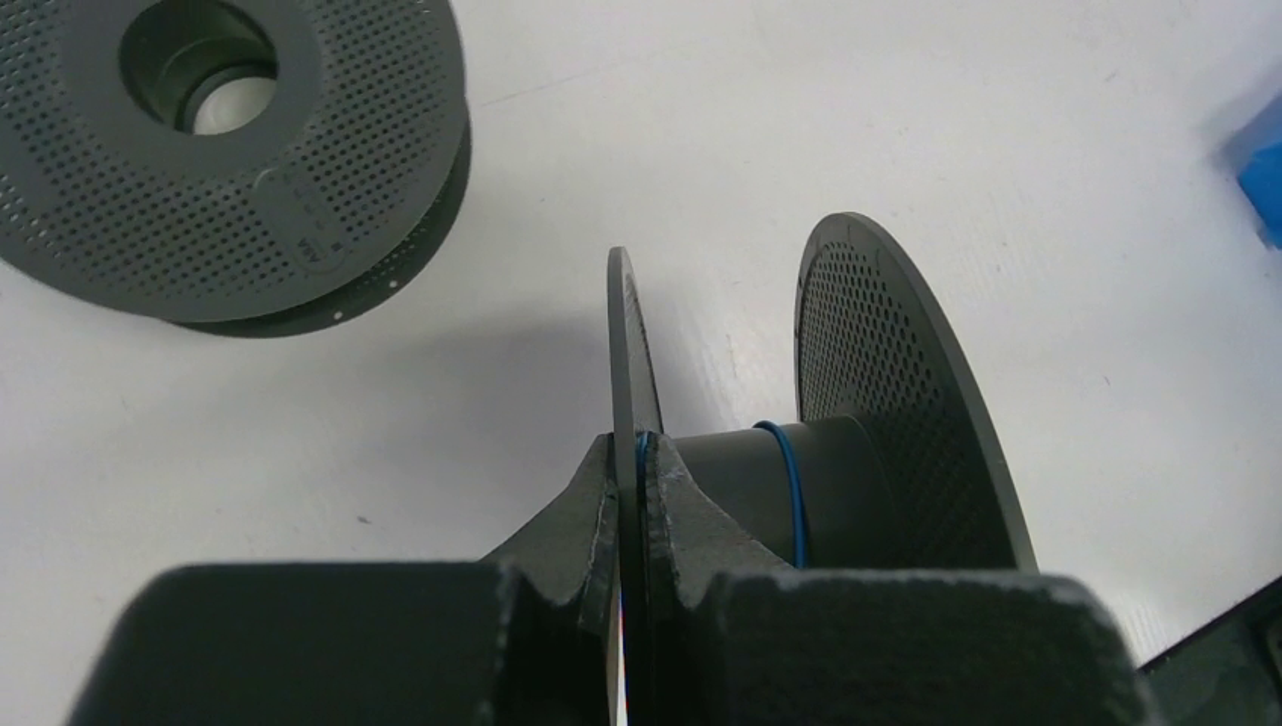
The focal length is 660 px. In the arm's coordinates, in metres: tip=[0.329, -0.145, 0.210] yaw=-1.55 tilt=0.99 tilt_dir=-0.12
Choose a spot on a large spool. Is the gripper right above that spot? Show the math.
Large spool: pixel (278, 248)
Spot straight below the gripper: (571, 440)
Gap right in the image ≈ -0.119 m
Gap up in the image ≈ 0.074 m
Image right, in the arm's axes = (cos(yaw), sin(yaw)) = (cos(-1.55), sin(-1.55)) = (0.021, -1.000)
Image up, in the arm's axes = (-sin(yaw), cos(yaw)) = (1.000, 0.021)
Move = gap right · image right + gap up · image up = -0.119 · (0.021, -1.000) + 0.074 · (1.000, 0.021) = (0.072, 0.121) m
Target = tip + move = (0.329, -0.145) + (0.072, 0.121) = (0.401, -0.024) m
Length of the move = √(0.072² + 0.121²) = 0.141 m
Lined up (within 0.02 m)? 0.141 ≥ 0.02, so no
